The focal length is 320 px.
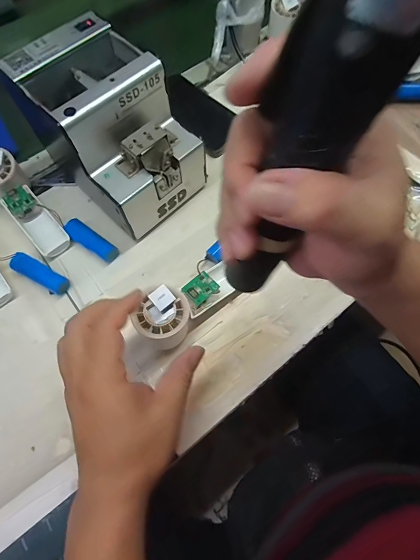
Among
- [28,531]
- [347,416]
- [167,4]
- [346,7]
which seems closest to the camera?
[346,7]

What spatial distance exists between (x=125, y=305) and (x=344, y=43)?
0.215 meters

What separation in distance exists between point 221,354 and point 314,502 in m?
0.186

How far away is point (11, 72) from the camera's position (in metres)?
0.317

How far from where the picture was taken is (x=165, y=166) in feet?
1.181

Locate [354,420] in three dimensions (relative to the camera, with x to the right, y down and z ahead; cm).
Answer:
(25.0, 24.1, 55.6)

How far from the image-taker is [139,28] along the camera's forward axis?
2.521 ft

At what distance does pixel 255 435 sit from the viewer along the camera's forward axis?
86.0cm

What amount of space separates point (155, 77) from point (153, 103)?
1.02 inches

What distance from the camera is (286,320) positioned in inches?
14.26

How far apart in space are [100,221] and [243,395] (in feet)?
0.932

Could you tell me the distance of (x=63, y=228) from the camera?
402 mm

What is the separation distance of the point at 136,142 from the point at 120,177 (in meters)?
0.040

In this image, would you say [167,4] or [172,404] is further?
[167,4]

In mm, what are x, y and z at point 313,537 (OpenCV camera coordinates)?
(105, 261, 327)

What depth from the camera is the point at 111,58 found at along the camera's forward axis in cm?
36.7

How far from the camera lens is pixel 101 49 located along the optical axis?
35.7cm

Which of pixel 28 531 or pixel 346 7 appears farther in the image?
pixel 28 531

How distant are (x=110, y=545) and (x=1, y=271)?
31.1 cm

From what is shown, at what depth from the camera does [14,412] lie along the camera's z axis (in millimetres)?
338

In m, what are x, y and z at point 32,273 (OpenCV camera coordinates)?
(-0.208, -0.008, 0.377)

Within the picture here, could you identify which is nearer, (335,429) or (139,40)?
(335,429)

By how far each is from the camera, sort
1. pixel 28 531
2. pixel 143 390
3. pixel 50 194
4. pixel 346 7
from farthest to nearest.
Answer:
pixel 50 194, pixel 28 531, pixel 143 390, pixel 346 7
